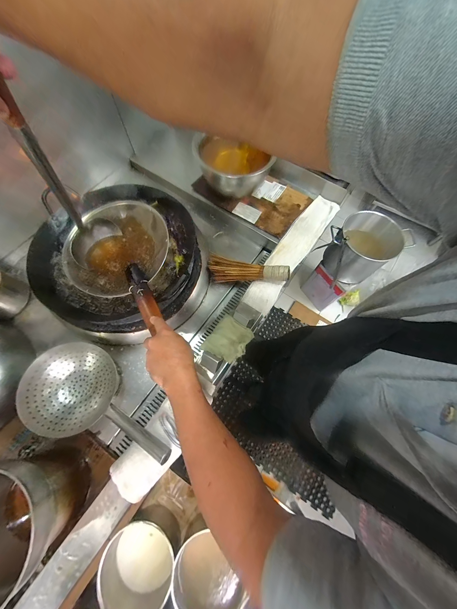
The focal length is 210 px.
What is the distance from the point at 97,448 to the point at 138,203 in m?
0.706

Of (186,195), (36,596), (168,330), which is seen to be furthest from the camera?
(186,195)

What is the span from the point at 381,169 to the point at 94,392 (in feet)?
2.506

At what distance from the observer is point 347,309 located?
1487mm

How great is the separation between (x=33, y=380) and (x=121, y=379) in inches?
8.48

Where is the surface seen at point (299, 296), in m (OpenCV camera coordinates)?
(0.523, -0.061, 1.567)

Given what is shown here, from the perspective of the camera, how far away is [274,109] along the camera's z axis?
0.139 meters

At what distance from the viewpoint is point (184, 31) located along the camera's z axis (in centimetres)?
11.9

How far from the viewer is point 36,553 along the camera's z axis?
1.318 feet

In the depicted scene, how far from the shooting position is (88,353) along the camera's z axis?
622 mm

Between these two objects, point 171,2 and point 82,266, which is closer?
point 171,2

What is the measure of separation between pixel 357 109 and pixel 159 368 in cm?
37.4

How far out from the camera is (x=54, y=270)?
0.579 metres

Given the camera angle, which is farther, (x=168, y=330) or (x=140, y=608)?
(x=140, y=608)

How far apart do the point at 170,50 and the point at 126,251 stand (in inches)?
21.56

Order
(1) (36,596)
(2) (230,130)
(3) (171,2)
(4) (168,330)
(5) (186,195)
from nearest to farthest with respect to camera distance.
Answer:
1. (3) (171,2)
2. (2) (230,130)
3. (4) (168,330)
4. (1) (36,596)
5. (5) (186,195)

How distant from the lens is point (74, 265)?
0.578m

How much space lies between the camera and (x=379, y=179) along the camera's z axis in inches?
5.65

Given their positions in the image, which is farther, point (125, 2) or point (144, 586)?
point (144, 586)

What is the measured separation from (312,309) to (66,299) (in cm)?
141.8

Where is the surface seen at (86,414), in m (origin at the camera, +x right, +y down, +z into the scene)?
(-0.388, 0.302, 0.580)

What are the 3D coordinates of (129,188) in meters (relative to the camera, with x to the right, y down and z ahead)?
(-0.302, -0.354, 0.646)

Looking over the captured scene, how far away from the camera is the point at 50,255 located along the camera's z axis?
1.922ft
